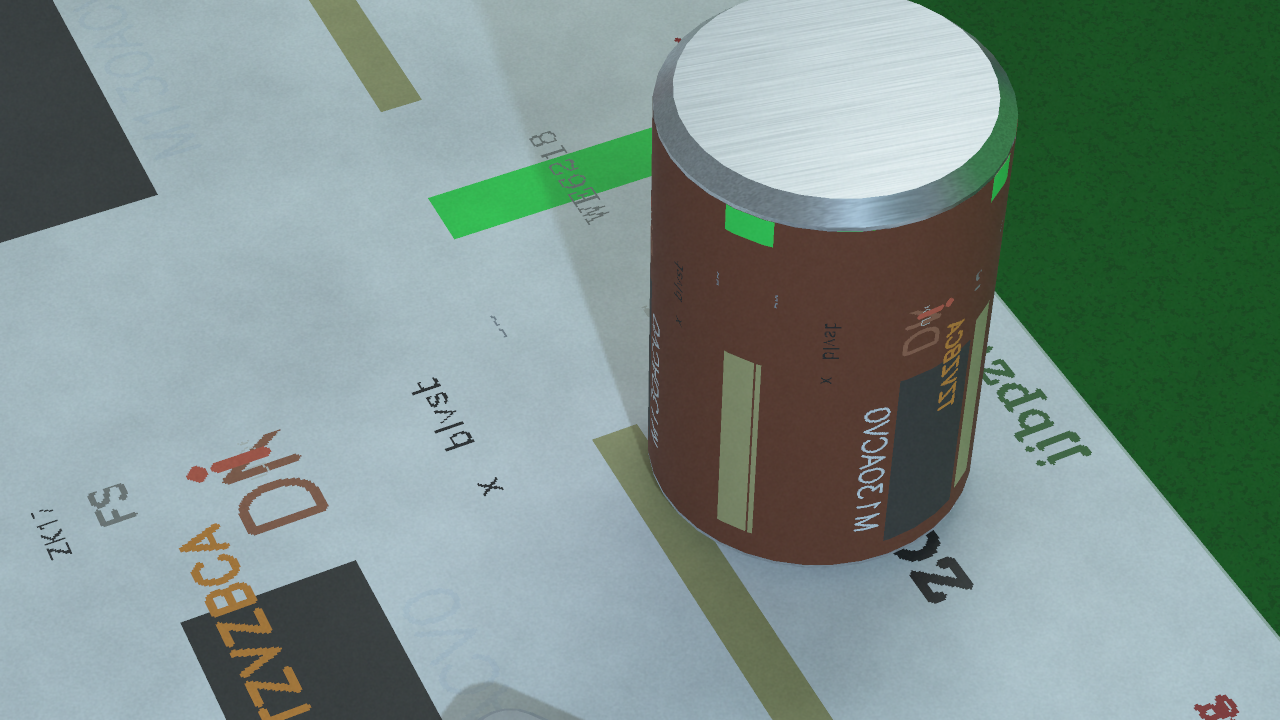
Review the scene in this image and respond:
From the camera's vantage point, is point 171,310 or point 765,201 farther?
point 171,310

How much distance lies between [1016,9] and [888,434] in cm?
165.3

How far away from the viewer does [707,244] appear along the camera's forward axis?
0.552 meters

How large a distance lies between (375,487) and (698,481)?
77 mm

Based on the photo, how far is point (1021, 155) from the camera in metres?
2.067

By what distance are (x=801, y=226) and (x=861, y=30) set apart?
0.185 ft

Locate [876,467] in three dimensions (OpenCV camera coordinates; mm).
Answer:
(50, 23, 586)

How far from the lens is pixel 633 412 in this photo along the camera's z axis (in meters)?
0.645

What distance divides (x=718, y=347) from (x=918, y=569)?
8.0 centimetres

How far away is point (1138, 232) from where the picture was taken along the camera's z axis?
200.9 centimetres

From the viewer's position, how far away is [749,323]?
0.559m

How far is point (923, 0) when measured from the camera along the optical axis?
2195 mm

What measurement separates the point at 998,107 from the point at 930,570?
11.4 centimetres

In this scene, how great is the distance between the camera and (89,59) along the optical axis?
2.406 feet

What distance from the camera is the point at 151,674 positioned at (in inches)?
23.25

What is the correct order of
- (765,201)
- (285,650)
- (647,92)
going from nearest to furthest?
(765,201), (285,650), (647,92)

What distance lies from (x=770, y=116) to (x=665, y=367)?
6.8 centimetres

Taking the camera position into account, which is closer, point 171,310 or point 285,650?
point 285,650

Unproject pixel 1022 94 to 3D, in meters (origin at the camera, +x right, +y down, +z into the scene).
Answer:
(0.293, -0.203, 2.116)

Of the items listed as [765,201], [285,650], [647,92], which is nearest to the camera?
[765,201]

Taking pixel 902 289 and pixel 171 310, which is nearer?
pixel 902 289

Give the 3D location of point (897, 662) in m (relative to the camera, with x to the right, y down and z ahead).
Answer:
(0.055, 0.065, 0.594)

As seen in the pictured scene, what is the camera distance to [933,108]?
0.553m
